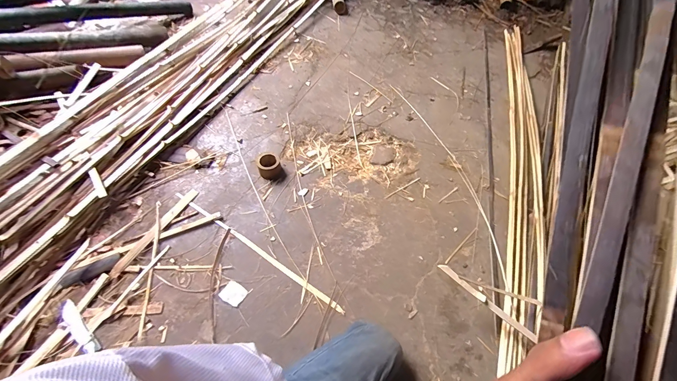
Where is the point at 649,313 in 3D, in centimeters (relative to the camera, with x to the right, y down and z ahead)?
(18.3, 7.2, 17.1)

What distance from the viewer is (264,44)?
1441 millimetres

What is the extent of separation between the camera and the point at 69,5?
1337 millimetres

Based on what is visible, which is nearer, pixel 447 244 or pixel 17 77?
pixel 447 244

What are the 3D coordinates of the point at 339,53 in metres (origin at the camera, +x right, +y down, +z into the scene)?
(0.006, -0.698, 1.487)

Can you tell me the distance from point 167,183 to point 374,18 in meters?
1.397

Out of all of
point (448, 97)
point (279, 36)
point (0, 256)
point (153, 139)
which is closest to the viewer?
point (0, 256)

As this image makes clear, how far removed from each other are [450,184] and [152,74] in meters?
1.270

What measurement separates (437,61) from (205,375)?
160.3cm

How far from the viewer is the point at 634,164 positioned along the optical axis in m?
0.192

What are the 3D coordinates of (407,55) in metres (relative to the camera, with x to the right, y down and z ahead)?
(0.353, -0.692, 1.499)

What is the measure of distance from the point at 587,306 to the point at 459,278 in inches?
24.68

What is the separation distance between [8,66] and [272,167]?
1.031m

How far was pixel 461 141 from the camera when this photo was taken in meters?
1.203

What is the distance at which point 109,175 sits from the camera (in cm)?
96.5

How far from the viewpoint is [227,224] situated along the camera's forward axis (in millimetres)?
977

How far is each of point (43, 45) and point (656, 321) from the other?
5.788 ft

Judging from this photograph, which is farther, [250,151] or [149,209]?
[250,151]

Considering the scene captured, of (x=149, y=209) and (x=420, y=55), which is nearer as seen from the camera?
(x=149, y=209)

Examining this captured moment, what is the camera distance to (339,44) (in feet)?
5.040

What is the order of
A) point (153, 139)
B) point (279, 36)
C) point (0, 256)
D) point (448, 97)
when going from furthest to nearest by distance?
1. point (279, 36)
2. point (448, 97)
3. point (153, 139)
4. point (0, 256)

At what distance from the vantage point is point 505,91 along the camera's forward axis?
1.388 meters

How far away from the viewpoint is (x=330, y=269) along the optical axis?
0.909 m
